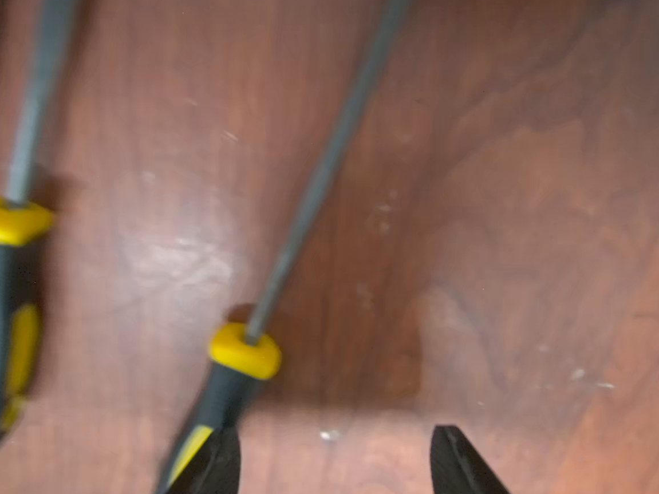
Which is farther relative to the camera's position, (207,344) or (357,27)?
(207,344)

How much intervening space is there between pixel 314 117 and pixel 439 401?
81 millimetres

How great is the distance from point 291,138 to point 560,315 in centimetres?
8.3

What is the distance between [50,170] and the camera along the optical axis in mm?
91

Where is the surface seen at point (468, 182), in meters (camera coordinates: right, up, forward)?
(0.034, 0.014, 0.091)

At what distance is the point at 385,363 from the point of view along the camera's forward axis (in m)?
0.106

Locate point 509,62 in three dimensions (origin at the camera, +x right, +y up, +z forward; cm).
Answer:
(4.0, 3.8, 8.3)

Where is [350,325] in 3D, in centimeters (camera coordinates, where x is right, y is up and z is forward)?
(0.6, -1.9, 10.3)

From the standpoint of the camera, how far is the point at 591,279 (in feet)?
0.324

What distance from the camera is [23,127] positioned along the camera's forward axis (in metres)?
0.087

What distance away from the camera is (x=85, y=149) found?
3.52 inches

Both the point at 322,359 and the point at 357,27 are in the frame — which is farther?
the point at 322,359

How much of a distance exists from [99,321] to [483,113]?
0.107 m

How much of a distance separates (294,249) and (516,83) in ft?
0.207

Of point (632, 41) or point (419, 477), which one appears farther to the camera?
point (419, 477)

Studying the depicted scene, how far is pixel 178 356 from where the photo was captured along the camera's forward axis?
10.6 centimetres

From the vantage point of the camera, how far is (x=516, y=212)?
0.307ft

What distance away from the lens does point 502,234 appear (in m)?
0.095

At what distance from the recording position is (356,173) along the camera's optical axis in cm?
9.1

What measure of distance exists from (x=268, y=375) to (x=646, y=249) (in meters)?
0.102

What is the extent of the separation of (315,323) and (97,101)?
0.230 ft
